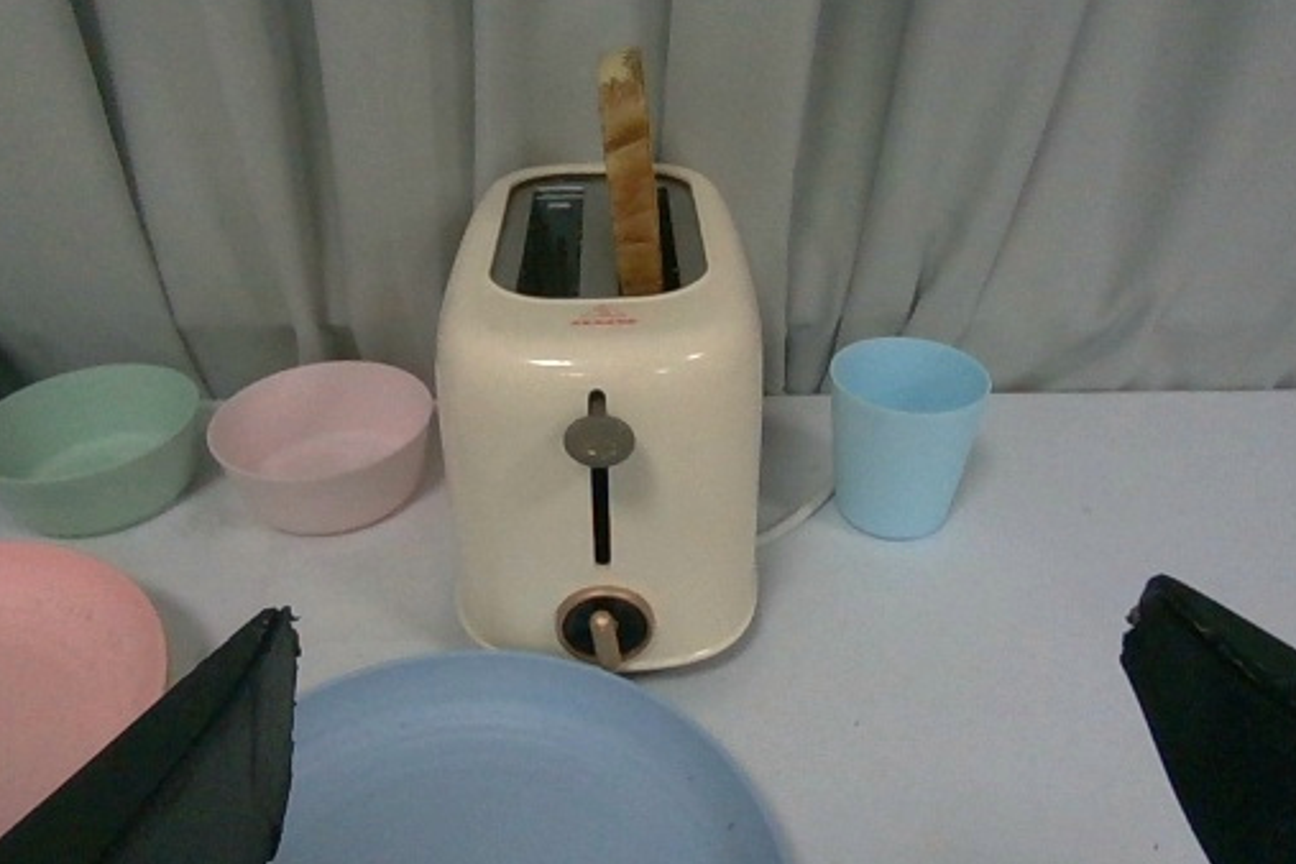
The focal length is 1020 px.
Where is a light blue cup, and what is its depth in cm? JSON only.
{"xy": [890, 481], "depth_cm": 48.7}
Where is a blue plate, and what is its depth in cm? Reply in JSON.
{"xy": [504, 819], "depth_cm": 37.0}
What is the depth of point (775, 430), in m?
0.591
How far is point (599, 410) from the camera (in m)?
0.360
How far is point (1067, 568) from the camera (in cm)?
49.0
